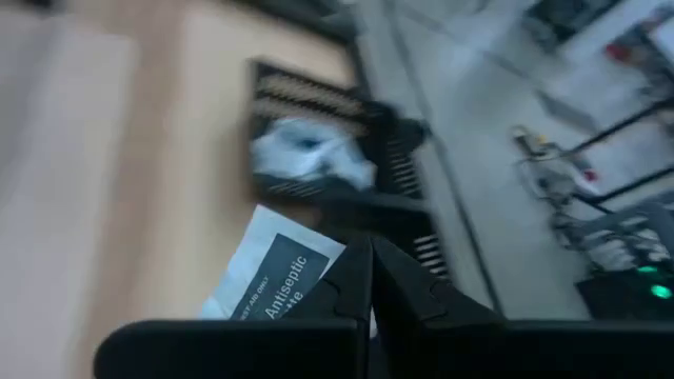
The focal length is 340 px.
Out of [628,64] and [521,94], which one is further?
[628,64]

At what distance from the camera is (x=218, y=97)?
11.70 inches

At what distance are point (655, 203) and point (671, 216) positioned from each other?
10.0cm

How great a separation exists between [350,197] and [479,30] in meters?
4.378

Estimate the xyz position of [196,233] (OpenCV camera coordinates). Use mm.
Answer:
(-95, 29, 229)

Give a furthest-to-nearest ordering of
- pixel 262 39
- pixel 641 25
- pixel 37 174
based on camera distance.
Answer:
pixel 641 25 > pixel 262 39 > pixel 37 174

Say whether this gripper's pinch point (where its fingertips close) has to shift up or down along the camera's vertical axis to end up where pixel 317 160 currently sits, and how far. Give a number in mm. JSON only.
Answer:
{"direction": "up", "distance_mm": 42}

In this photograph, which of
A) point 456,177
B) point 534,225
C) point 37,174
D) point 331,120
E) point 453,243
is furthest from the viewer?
point 534,225

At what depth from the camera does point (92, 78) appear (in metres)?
0.244

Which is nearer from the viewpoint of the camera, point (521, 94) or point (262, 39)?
point (262, 39)

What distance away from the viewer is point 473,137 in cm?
247.2

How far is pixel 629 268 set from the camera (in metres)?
2.030

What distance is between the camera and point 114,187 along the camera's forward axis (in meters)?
0.216

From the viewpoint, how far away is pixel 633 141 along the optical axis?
3.699m

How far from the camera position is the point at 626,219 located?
2258mm

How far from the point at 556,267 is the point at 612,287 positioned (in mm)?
304

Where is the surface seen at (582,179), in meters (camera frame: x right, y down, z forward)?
(2.003, -0.087, 2.753)

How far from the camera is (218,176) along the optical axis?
0.851ft

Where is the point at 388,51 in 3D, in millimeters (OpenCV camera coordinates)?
(368, -1002, 2448)

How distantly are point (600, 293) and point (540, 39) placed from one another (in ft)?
13.852

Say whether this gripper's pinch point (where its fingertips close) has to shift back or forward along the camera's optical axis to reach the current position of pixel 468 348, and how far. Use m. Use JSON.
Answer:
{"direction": "back", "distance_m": 0.067}

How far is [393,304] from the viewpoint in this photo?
0.075 metres

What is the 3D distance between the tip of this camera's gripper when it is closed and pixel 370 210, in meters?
0.157

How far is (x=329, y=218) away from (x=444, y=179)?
1870 mm

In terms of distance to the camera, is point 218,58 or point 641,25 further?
point 641,25

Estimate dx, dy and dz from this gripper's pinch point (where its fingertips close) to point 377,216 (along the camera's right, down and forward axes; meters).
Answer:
(0.022, 0.003, 0.167)

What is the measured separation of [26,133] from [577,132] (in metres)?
4.699
